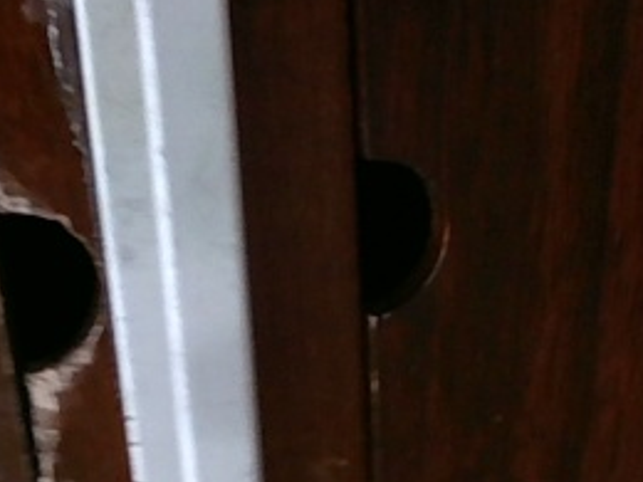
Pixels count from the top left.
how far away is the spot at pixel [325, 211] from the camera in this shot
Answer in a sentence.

The spot at pixel [325, 211] lies at roughly 219 mm from the camera.

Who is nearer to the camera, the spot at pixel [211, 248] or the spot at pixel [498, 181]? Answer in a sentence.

Of the spot at pixel [211, 248] and the spot at pixel [498, 181], the one in front from the camera's view is the spot at pixel [211, 248].

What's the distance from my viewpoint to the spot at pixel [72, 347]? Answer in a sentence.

Relative to the camera, the spot at pixel [72, 347] sits at a depth of 215 mm.

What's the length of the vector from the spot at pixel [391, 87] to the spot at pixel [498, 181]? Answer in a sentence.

The distance from the spot at pixel [391, 87] to the spot at pixel [498, 181] is 38 mm.

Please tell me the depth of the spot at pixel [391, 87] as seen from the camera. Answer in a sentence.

The spot at pixel [391, 87] appears at a camera distance of 212 mm.

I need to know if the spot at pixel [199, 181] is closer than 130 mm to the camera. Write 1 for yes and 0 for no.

0

